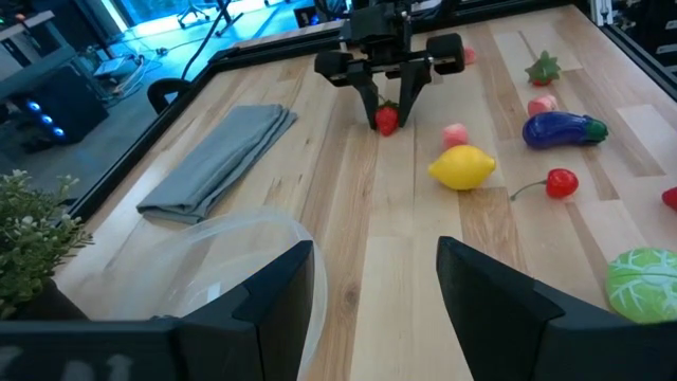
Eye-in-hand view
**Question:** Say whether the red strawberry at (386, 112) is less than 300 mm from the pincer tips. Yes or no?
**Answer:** no

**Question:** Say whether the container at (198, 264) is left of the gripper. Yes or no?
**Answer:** yes

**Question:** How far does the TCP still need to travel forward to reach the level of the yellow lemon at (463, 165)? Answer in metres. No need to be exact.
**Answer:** 0.22 m

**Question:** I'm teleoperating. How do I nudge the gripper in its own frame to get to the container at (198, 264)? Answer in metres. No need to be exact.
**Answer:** 0.16 m to the left, 0.14 m down and 0.22 m forward

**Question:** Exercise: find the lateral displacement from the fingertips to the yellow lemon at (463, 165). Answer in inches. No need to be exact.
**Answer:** 4 in to the right

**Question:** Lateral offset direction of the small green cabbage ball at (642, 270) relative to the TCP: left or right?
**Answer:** right

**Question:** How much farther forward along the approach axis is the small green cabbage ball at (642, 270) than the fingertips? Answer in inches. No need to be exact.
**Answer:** 3 in

